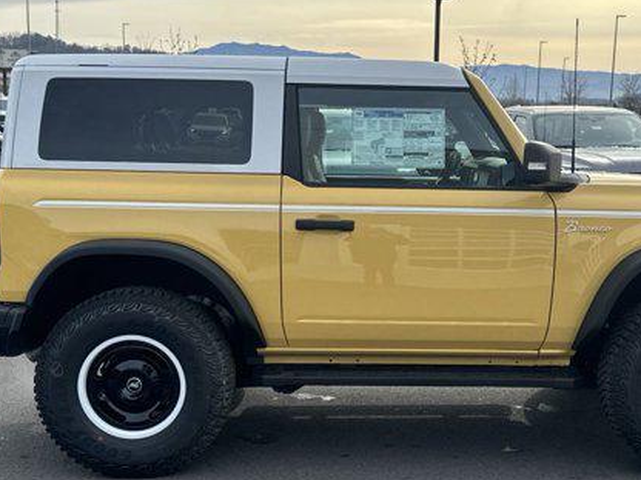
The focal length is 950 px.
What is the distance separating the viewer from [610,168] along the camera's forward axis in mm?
10173

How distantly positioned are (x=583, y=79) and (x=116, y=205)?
25.2ft

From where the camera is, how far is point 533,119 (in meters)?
11.7

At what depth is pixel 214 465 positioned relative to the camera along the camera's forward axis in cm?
470

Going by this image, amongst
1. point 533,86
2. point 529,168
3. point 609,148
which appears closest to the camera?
point 529,168

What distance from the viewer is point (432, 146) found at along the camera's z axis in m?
4.50

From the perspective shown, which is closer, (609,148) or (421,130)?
(421,130)

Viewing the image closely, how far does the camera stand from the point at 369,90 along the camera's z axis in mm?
4522

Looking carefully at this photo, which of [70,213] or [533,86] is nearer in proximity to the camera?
[70,213]

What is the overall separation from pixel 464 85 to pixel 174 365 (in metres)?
1.91

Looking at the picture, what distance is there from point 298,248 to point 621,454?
2.01 m

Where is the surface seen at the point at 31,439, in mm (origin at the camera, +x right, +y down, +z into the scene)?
(-1535, 1063, 5126)

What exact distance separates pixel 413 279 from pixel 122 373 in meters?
1.45

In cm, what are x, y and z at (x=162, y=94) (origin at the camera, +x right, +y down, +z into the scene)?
(-74, -68, 452)

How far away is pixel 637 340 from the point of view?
436cm

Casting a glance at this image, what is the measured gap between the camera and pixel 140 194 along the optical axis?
4.40 m

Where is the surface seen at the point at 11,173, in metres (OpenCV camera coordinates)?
(-1.41, -0.31, 4.45)

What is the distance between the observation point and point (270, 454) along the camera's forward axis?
486 centimetres

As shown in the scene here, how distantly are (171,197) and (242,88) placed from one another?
620mm

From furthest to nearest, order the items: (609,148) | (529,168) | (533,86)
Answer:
(533,86)
(609,148)
(529,168)

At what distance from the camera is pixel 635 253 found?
4.35 metres

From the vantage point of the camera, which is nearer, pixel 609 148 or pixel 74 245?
pixel 74 245

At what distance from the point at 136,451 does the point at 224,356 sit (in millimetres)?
602
